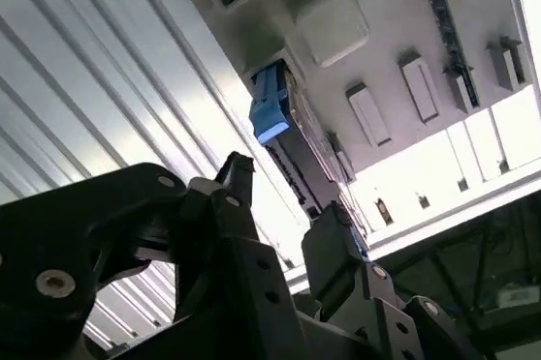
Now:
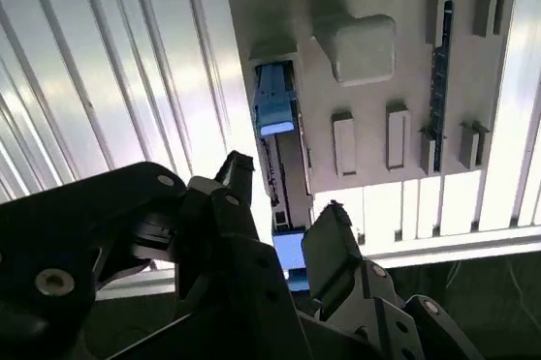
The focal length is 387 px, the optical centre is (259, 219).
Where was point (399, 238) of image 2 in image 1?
[465, 187]
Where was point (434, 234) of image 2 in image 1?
[503, 171]
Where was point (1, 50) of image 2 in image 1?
[44, 149]
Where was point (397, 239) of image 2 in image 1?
[462, 189]
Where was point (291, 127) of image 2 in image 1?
[285, 126]
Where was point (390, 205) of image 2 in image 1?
[443, 156]
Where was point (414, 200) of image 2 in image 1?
[467, 143]
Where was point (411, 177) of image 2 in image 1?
[452, 122]
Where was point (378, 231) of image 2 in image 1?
[440, 188]
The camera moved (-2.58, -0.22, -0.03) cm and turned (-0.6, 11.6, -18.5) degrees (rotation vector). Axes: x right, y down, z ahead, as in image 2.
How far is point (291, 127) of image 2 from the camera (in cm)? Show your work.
In image 1: (285, 126)
Lens distortion: small
With the camera's turn undone = (285, 126) rotated by (0.6, -11.6, 18.5) degrees = (237, 122)
Disparity in x = 237 - 291 = -54 px
Pixels from centre = 237 - 259 = -22 px
Depth = (focal length * move right - pixels from centre * move ahead) / disparity = (387 * (-2.58) - (-22) * (-0.03)) / (-54) = (-998.46 - 0.66) / (-54) = -999.12 / (-54) = 18.5 cm
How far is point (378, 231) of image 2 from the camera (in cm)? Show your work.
In image 1: (440, 188)
Lens distortion: small
With the camera's turn undone = (440, 188) rotated by (0.6, -11.6, 18.5) degrees = (354, 229)
Disparity in x = 354 - 378 = -24 px
Pixels from centre = 354 - 259 = 95 px
Depth = (focal length * move right - pixels from centre * move ahead) / disparity = (387 * (-2.58) - 95 * (-0.03)) / (-24) = (-998.46 - (-2.85)) / (-24) = -995.61 / (-24) = 41.5 cm
